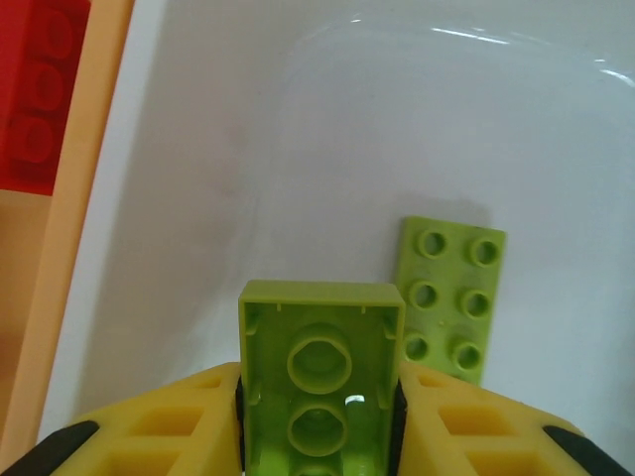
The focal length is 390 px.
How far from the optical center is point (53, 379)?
67 millimetres

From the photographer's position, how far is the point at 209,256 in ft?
0.399

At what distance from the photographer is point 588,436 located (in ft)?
0.414

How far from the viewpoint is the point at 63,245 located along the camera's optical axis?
0.068 meters

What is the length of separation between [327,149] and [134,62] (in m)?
0.068

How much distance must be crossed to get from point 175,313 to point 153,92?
61mm

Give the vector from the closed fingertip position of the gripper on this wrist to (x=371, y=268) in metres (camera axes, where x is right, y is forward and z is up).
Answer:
(0.018, 0.035, 0.025)

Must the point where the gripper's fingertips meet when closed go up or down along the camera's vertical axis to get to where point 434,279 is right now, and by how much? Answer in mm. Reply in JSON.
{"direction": "up", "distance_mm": 22}

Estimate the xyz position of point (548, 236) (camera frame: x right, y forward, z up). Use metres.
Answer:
(0.078, 0.128, 0.001)

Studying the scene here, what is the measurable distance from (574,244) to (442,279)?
49 millimetres

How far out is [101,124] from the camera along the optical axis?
0.070m

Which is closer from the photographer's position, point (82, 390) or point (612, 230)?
point (82, 390)

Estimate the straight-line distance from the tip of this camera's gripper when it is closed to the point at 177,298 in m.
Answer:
0.046

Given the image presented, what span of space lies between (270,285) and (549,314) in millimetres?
100

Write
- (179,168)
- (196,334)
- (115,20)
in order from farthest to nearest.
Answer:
(196,334), (179,168), (115,20)

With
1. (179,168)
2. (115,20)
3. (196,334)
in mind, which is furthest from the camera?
(196,334)

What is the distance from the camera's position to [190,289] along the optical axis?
116 millimetres

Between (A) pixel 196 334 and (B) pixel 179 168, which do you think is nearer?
(B) pixel 179 168

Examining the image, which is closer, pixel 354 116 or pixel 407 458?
pixel 407 458

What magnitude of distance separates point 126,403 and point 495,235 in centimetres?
10.6

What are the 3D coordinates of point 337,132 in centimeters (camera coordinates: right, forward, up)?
(0.8, 12.8, 3.5)

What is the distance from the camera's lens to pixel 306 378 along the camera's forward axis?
7.8cm

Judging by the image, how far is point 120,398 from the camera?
89mm

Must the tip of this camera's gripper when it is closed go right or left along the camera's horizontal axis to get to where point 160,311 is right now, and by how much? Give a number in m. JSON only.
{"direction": "left", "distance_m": 0.041}

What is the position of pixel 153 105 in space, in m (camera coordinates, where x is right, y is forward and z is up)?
(-0.032, 0.078, 0.027)

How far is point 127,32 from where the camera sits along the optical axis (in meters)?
0.070

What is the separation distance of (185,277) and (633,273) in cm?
14.1
